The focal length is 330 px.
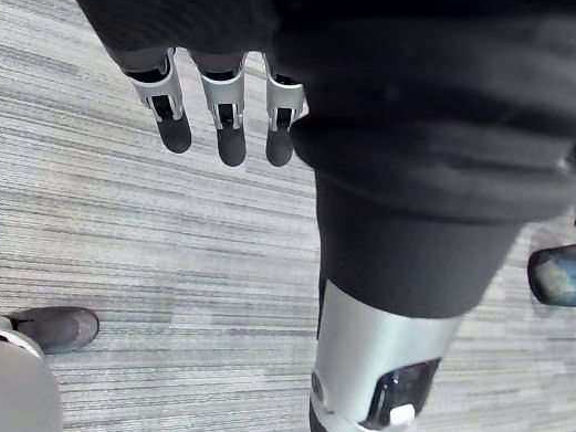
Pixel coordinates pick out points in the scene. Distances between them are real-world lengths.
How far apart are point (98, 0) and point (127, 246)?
55.4cm

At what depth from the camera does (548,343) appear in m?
1.071

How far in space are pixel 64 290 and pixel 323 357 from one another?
56.7 cm

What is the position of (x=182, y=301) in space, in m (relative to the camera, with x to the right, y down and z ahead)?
(-0.186, 0.150, 0.593)

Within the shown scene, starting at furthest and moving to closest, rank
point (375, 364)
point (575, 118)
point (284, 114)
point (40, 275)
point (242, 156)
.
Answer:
1. point (40, 275)
2. point (242, 156)
3. point (284, 114)
4. point (375, 364)
5. point (575, 118)

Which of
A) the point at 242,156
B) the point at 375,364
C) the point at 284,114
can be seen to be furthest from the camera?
the point at 242,156

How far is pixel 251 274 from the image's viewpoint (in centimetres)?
65.0

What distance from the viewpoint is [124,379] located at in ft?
1.787

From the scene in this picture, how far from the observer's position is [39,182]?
525 millimetres

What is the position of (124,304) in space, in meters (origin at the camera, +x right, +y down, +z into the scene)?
(-0.270, 0.145, 0.555)

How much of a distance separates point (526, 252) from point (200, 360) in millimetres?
1085

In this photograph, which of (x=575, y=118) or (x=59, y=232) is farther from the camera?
(x=59, y=232)

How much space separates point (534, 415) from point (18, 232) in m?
1.344

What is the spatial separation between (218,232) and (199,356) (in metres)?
0.221

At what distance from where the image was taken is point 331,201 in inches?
2.62

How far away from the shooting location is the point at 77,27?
577 millimetres

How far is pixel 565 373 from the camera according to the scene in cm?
108.6

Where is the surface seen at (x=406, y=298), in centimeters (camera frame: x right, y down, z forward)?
(2.3, 1.6, 6.6)

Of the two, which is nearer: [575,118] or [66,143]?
[575,118]

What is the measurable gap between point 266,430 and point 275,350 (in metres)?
0.139

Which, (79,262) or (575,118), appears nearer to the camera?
(575,118)

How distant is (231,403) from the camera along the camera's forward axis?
608 mm

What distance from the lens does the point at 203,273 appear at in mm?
613
